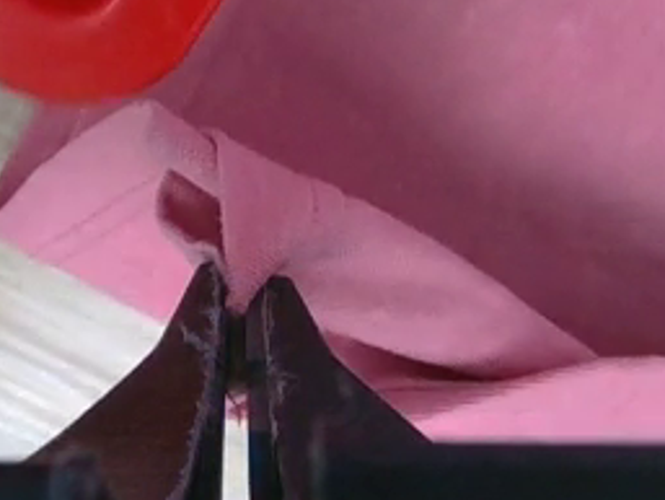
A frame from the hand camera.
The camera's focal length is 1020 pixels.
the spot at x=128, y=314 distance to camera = 0.251 m
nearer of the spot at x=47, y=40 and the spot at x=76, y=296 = the spot at x=47, y=40
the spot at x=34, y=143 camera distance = 0.224 m
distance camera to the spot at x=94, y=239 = 0.207 m
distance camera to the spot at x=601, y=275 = 0.250 m
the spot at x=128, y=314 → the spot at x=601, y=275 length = 0.116 m
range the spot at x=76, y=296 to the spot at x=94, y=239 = 0.045 m
